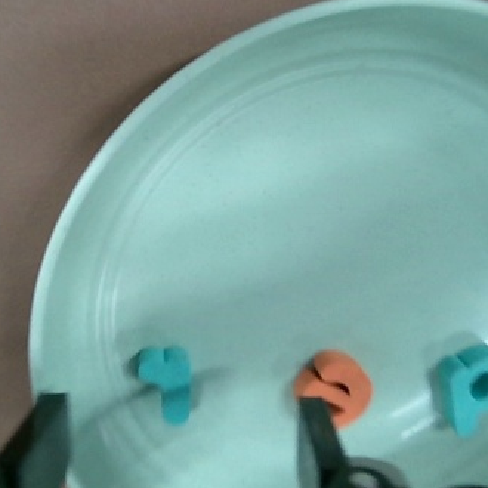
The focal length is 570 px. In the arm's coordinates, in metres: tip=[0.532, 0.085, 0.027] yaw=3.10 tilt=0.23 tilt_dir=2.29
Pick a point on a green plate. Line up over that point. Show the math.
Green plate: at (368, 154)
Spot straight below the gripper: (179, 384)
Offset right in the image ≈ 0.060 m
Offset up in the image ≈ 0.073 m
Image right, in the arm's axes = (cos(yaw), sin(yaw)) = (cos(3.10), sin(3.10)) = (-0.999, 0.042)
Image up, in the arm's axes = (-sin(yaw), cos(yaw)) = (-0.042, -0.999)
Move = offset right × image right + offset up × image up = 0.060 × (-0.999, 0.042) + 0.073 × (-0.042, -0.999) = (-0.063, -0.070) m
Target = tip + move = (0.532, 0.085) + (-0.063, -0.070) = (0.469, 0.015) m
Distance to move = √((-0.063)² + (-0.070)²) = 0.094 m
Already lined up (within 0.02 m)? 0.094 ≥ 0.02, so no
